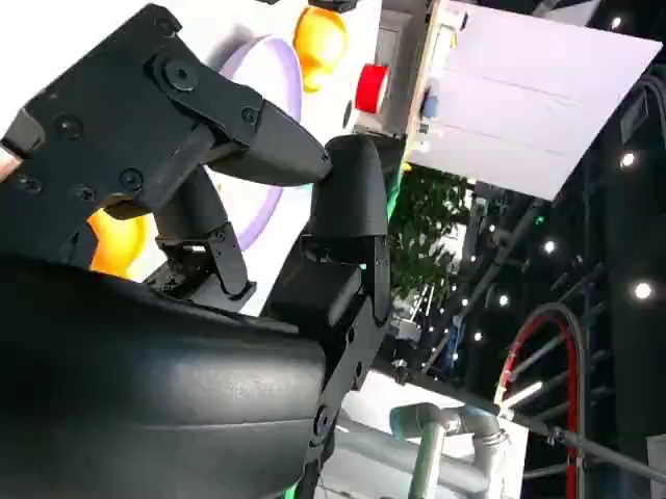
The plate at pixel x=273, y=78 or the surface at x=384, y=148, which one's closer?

plate at pixel x=273, y=78

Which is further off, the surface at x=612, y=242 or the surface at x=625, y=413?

surface at x=612, y=242

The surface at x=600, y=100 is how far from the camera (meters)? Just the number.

2.16

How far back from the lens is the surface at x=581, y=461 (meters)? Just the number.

3.14

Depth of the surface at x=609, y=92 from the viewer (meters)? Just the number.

2.13

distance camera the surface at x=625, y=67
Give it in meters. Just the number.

2.04

